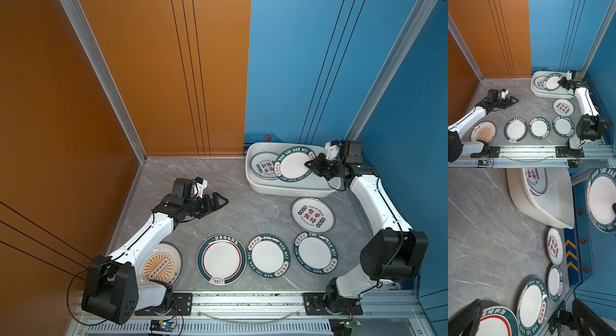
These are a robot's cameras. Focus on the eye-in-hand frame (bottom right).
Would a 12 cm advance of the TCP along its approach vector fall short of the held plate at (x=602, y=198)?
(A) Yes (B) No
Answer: A
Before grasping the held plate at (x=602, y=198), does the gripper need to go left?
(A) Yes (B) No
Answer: B
